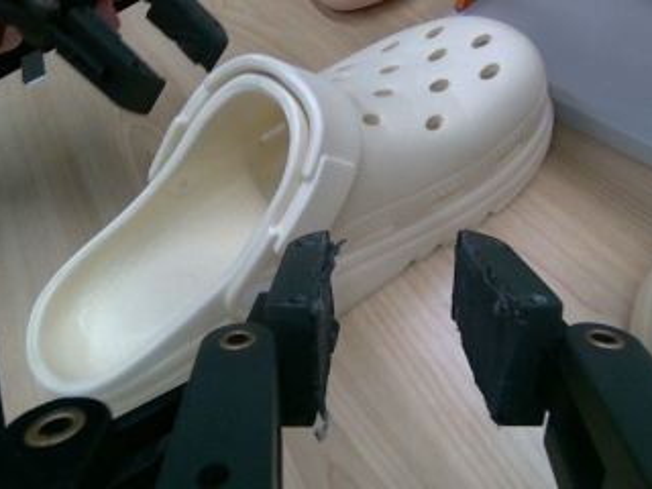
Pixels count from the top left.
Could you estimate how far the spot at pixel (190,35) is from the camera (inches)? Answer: Around 9.0 inches
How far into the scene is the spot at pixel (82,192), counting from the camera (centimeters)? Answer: Around 31.1 centimeters
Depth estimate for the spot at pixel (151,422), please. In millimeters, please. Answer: Around 65 millimeters
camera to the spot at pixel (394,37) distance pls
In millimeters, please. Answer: Around 215 millimeters
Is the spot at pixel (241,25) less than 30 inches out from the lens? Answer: Yes
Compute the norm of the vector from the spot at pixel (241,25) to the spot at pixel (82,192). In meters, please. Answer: Around 0.182 meters
